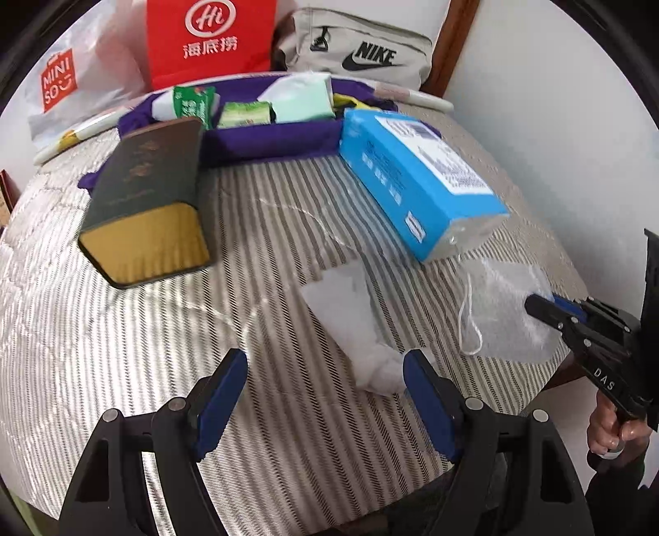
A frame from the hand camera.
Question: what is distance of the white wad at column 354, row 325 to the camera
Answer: I'd say 157 mm.

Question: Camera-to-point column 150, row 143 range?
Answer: It's about 126 mm away.

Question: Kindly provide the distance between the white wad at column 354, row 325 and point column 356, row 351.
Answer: Around 17 mm.

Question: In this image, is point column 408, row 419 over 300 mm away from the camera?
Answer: No.

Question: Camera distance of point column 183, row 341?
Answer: The depth is 133 mm.

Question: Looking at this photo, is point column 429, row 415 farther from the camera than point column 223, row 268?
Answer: No.

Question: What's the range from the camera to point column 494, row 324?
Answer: Point column 494, row 324 sits about 171 mm away.

